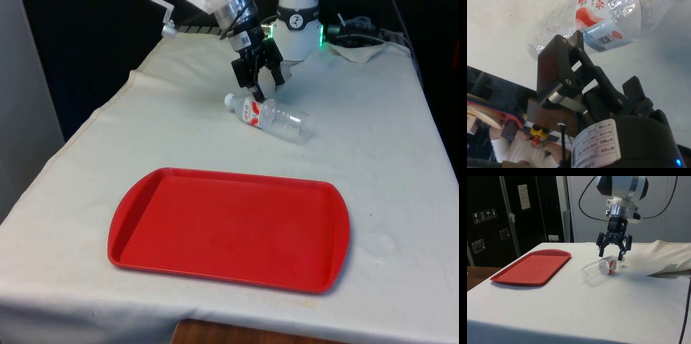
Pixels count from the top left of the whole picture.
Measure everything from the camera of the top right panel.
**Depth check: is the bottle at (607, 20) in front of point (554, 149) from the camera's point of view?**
yes

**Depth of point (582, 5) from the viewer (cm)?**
around 23.6 cm

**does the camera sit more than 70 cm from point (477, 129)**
yes

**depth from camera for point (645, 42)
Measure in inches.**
around 12.2 in

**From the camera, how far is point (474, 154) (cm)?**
around 382.7 cm

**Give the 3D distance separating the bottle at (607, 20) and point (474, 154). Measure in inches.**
around 168.4 in

